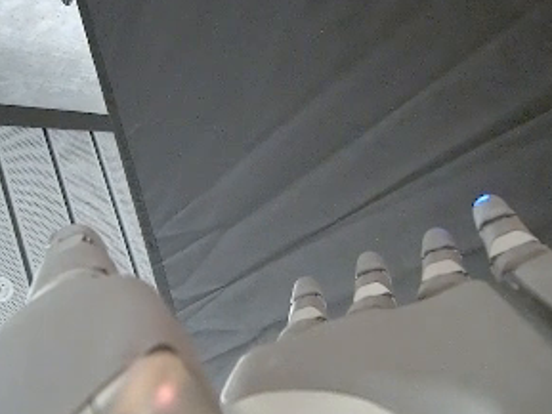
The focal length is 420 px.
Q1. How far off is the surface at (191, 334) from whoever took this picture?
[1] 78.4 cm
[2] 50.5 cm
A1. 1

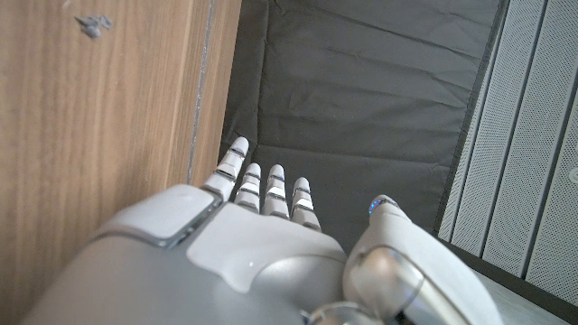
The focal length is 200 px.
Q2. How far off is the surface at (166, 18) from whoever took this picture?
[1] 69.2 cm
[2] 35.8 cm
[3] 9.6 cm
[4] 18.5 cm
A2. 4

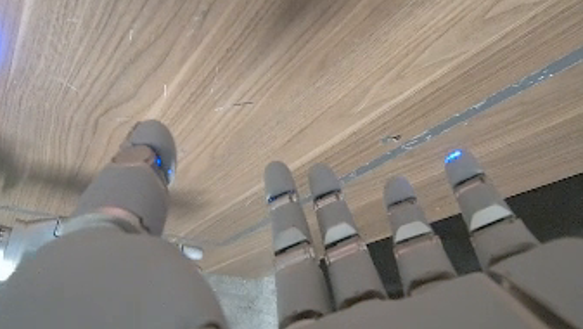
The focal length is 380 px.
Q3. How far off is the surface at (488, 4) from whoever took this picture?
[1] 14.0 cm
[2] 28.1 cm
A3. 2

